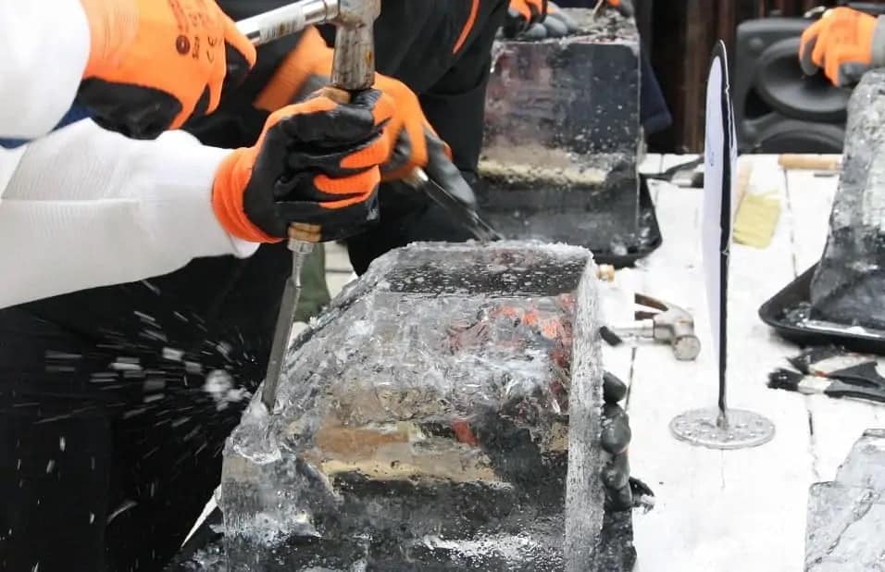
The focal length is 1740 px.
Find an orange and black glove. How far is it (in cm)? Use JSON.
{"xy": [397, 130], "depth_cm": 175.0}
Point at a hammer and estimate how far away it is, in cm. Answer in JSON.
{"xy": [664, 327], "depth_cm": 216.6}
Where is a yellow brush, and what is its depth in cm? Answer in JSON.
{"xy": [754, 212], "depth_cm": 258.1}
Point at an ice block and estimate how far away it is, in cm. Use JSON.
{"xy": [431, 422], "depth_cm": 155.2}
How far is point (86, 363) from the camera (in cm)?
187.3
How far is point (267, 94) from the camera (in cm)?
181.8
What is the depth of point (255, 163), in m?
1.622
